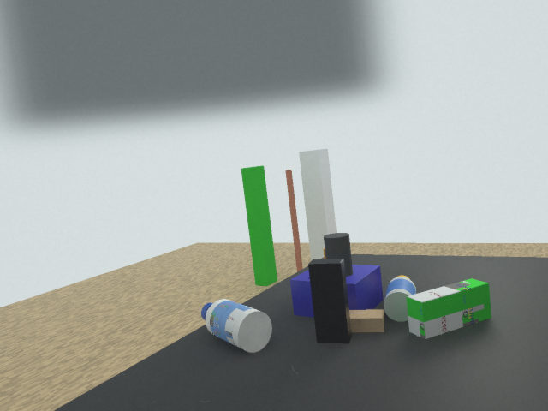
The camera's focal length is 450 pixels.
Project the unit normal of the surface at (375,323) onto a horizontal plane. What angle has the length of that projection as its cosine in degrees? ~1°.
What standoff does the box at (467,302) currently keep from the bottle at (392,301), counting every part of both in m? ~0.02 metres.
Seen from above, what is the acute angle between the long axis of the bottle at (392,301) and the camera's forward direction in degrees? ~19°.
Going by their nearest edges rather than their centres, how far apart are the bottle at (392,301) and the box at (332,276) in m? ~0.07 metres.
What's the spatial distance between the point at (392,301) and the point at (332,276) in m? ~0.12 metres.
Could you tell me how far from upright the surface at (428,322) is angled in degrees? ~0°.
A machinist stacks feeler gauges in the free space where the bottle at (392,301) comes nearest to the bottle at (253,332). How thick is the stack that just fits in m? ~0.17 metres.
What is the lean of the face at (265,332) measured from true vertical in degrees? ~0°.
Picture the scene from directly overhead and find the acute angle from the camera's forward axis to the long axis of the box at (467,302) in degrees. ~68°.
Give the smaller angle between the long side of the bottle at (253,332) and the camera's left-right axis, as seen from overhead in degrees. ~53°.
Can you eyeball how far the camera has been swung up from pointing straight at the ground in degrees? ~84°.
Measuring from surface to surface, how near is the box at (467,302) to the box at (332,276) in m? ~0.08 metres.
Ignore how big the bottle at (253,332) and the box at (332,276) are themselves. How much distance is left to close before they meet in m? ~0.06 metres.
